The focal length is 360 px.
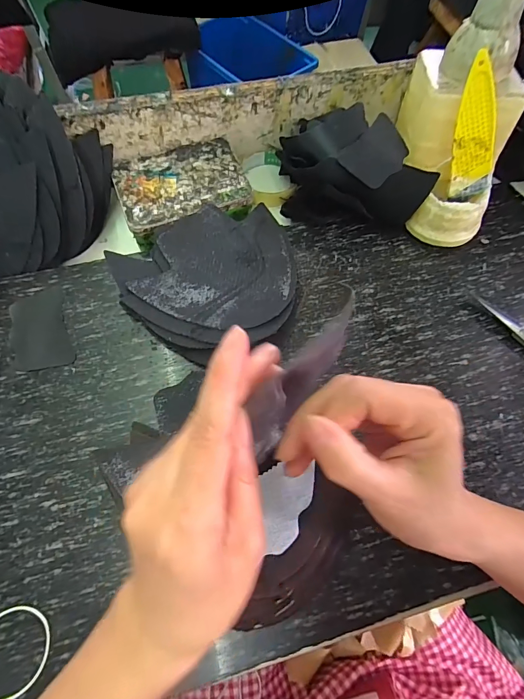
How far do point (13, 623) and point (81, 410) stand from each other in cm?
16.5

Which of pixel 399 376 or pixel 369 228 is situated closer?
pixel 399 376

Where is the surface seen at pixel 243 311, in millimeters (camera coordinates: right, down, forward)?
(-18, -38, 364)

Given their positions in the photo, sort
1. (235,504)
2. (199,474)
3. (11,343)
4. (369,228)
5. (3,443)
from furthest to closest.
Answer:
(369,228) > (11,343) > (3,443) > (235,504) > (199,474)

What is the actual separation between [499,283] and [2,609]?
0.556 meters

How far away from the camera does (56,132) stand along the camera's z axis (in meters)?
0.368

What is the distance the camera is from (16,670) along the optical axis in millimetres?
262

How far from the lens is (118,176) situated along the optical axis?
0.432 metres

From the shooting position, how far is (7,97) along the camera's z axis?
35.8 cm

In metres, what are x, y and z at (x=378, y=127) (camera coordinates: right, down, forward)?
(0.128, -0.243, 0.400)

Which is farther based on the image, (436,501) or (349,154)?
(349,154)

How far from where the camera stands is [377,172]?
391mm

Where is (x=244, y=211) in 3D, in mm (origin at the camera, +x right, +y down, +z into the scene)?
(-20, -165, 434)

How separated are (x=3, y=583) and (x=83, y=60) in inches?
51.45

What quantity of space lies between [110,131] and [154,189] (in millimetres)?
83

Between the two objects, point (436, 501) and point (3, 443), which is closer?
point (436, 501)

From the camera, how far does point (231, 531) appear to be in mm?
158

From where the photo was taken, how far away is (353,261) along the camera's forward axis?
0.420 m

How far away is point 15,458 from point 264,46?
55.18 inches

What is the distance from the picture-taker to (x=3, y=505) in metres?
0.306

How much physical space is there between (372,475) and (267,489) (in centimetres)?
13.4

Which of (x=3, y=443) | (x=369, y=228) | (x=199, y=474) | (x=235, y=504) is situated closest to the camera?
(x=199, y=474)

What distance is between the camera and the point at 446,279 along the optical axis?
0.414 metres
